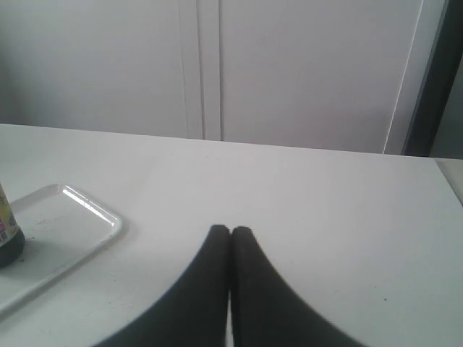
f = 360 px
How far in front of the end effector tip, along its axis, is the bottle? Roughly is fine.
302mm.
Sideways distance, fingertips to the bottle? Roughly is fine.
Left by 278mm.
